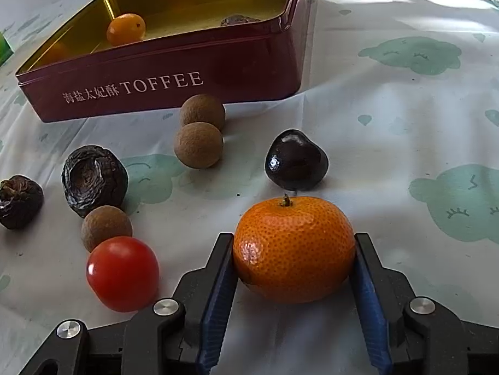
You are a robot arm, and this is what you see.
* **closer to viewer the dark fruit at (297, 163) vs the cherry tomato at (121, 267):** the cherry tomato
* **the dark fruit at (297, 163) measured width:** 2.6 centimeters
